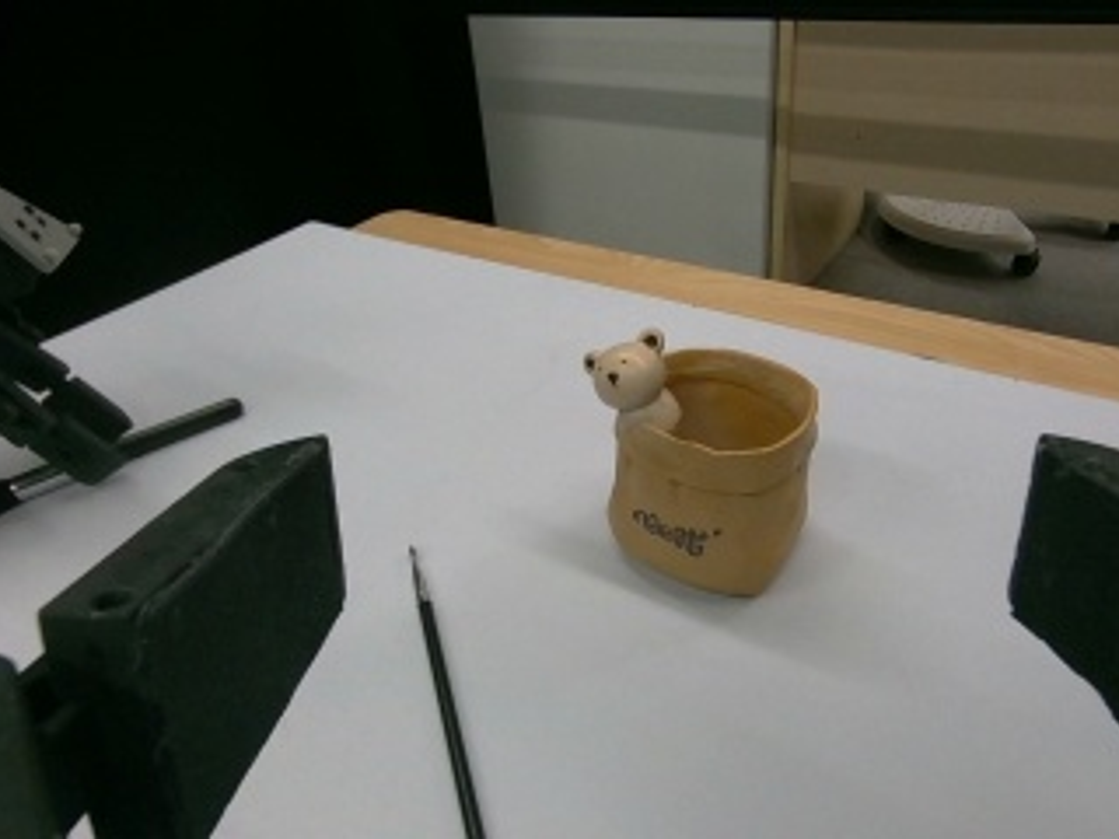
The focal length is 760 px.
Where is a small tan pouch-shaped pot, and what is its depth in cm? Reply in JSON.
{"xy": [708, 501], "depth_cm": 28.1}
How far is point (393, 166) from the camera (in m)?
1.58
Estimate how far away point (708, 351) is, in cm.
31.7
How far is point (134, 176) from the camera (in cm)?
114.8
